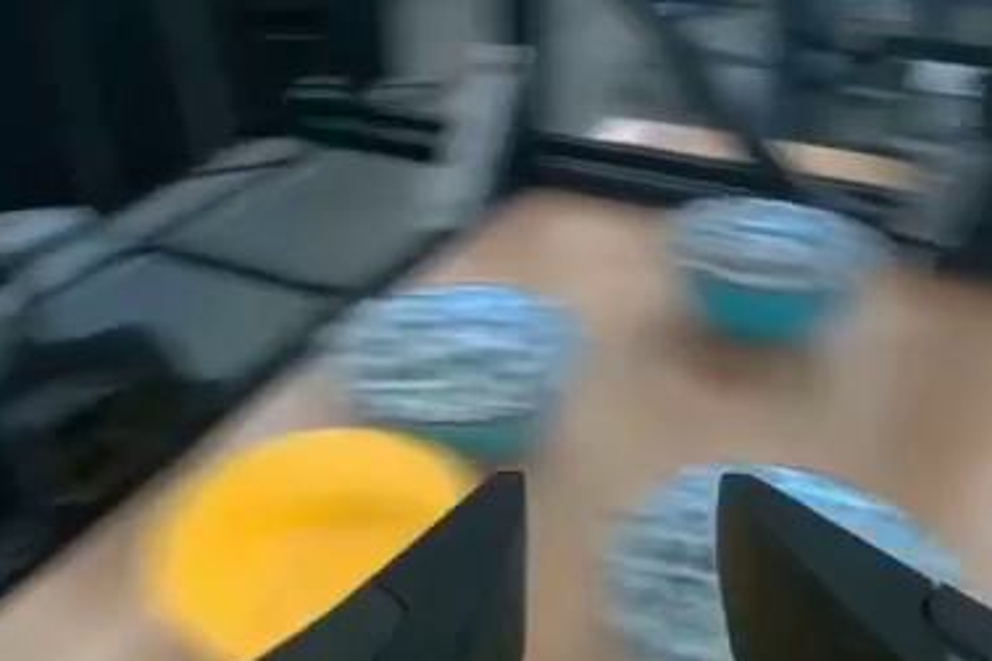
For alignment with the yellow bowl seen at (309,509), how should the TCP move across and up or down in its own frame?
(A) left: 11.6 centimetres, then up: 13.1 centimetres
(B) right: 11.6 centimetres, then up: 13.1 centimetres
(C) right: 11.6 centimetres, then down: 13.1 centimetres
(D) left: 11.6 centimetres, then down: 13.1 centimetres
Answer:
(D) left: 11.6 centimetres, then down: 13.1 centimetres
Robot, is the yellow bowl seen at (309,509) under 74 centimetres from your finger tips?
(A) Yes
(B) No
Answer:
(A) Yes
